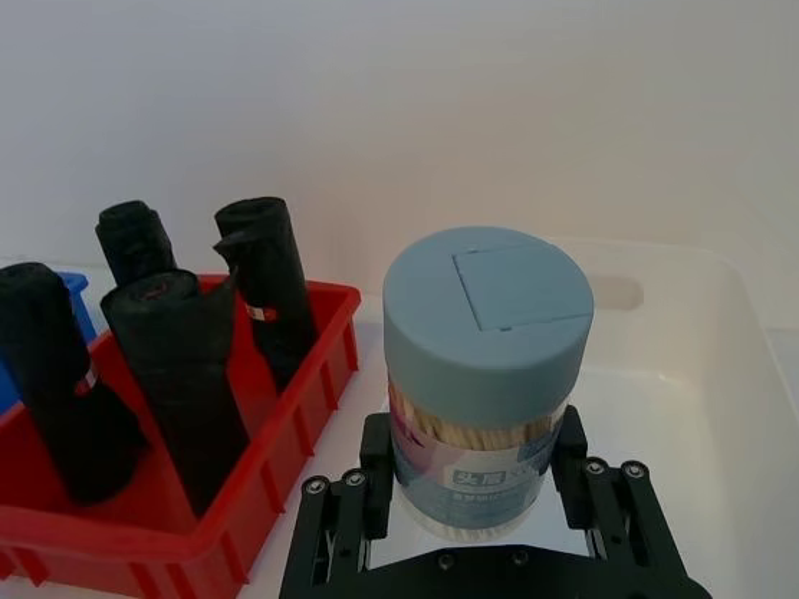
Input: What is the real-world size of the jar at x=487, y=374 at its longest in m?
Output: Approx. 0.077 m
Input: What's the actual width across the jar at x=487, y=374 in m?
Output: Approx. 0.041 m
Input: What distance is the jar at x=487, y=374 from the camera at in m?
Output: Approx. 0.108 m
